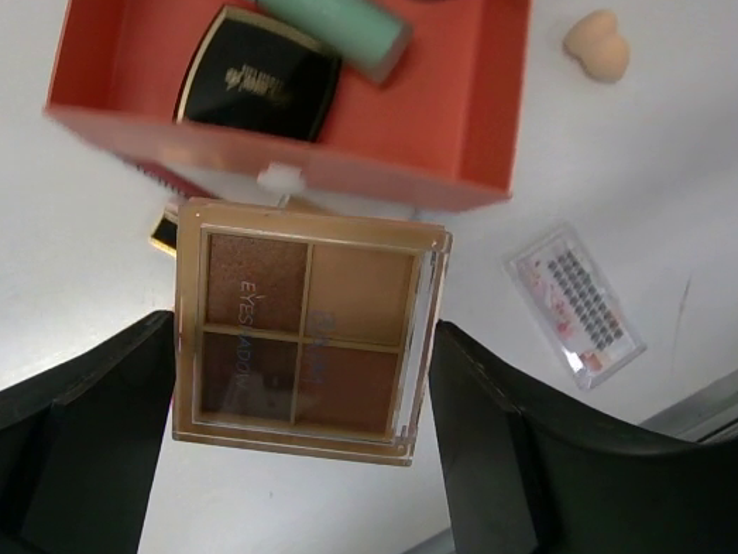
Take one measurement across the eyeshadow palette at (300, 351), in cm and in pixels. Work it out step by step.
Actual size ≈ 6.4 cm
Edge pixels: (290, 451), (316, 214)
Size in the image = √((316 - 290)² + (451 - 214)²) = 238 px
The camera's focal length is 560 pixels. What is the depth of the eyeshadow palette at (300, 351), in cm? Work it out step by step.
Distance from the camera = focal length × actual size / size in the image = 560 × 6.4 / 238 = 15.1 cm
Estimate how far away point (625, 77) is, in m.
0.464
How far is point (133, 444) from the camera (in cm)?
10.9
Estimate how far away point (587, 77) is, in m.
0.459
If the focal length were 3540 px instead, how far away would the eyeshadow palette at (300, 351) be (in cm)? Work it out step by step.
Distance from the camera = focal length × actual size / size in the image = 3540 × 6.4 / 238 = 95.2 cm
